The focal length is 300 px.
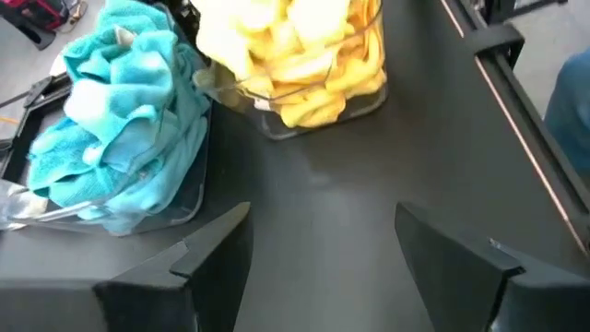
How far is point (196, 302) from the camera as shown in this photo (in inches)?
2.47

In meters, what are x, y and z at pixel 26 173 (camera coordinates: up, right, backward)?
(-0.008, -0.478, -0.521)

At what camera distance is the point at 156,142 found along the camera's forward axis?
11.12 inches

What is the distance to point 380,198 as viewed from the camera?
0.263 m

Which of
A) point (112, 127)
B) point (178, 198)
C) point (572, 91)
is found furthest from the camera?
point (572, 91)

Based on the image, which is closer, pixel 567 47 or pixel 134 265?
pixel 134 265

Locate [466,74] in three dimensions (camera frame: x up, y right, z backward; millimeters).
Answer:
(91, 161, -283)

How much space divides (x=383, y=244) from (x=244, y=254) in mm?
179

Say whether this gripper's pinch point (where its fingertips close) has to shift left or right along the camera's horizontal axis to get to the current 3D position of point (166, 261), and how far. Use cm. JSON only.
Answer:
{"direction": "left", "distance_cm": 3.9}

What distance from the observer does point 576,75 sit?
511mm

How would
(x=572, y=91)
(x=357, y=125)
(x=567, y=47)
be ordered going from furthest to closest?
(x=567, y=47), (x=572, y=91), (x=357, y=125)

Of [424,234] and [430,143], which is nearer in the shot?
[424,234]

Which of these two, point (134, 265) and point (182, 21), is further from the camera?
point (182, 21)

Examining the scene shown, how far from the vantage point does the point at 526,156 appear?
0.233 metres

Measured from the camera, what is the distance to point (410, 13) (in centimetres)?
34.3

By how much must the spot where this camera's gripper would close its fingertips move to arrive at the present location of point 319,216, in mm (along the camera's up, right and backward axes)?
(-25, 10, -169)

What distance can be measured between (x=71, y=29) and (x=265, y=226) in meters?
3.810

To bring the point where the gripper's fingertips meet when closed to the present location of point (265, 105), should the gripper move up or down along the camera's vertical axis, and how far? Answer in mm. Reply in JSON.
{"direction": "up", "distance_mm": 79}

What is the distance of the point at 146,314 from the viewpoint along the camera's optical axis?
46 millimetres

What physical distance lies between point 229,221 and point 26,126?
2.261ft

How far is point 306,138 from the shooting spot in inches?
12.71

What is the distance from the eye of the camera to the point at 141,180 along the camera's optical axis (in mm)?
283

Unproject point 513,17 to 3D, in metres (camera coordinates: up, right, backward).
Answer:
(0.247, 0.351, -0.479)

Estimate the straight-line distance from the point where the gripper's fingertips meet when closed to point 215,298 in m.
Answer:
0.050

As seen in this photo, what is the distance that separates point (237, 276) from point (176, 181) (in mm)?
260

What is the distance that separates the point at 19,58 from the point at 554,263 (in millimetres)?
4493

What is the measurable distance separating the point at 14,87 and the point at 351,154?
3905 mm
